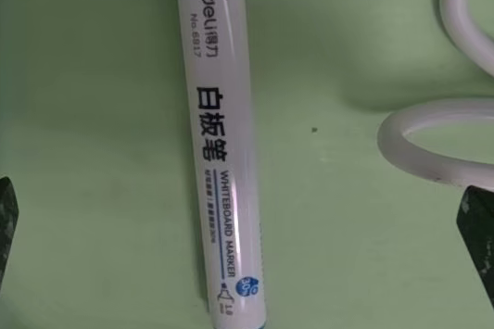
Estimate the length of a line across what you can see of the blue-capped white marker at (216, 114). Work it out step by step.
True size ≈ 1.5 cm
Edge pixels: (191, 116), (252, 112)
Apparent size = sqrt((252 - 191)^2 + (116 - 112)^2) = 61 px
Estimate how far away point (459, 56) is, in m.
0.15
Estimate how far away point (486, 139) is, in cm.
16.5
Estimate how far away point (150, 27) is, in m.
0.15
